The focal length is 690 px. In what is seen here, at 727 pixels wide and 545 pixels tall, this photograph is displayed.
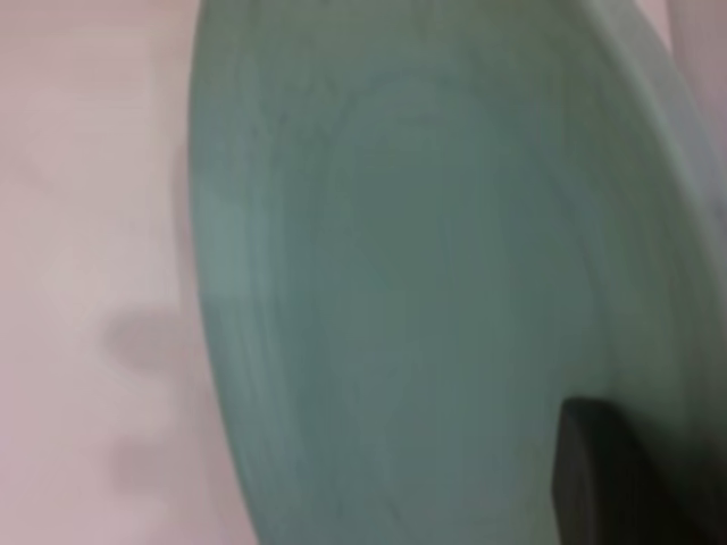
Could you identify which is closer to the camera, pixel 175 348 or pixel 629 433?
pixel 629 433

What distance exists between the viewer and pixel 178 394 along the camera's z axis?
1.183 ft

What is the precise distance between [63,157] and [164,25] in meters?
0.088

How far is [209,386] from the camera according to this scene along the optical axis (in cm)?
36.6

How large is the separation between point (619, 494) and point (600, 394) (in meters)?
0.032

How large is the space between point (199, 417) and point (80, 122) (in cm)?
16.3

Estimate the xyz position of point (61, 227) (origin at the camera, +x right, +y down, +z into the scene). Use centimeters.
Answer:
(-14.7, -2.5, 34.6)

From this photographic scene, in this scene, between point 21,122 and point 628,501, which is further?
point 21,122

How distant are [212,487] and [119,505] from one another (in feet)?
0.151

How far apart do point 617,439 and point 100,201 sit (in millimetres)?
306

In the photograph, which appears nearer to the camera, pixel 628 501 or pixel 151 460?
pixel 628 501

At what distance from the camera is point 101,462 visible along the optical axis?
346 mm

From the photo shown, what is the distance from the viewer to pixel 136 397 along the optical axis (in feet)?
1.160

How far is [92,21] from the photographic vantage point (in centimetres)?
35.6

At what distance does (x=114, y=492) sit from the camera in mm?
348

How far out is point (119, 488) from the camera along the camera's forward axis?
13.73 inches

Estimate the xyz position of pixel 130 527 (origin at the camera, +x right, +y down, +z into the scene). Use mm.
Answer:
(-114, 125, 349)

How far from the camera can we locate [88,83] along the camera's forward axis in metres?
0.353

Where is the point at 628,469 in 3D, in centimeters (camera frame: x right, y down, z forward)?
(3.8, 2.7, 9.8)

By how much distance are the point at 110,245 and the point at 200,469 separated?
0.409 ft

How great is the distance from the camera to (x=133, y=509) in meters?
0.351
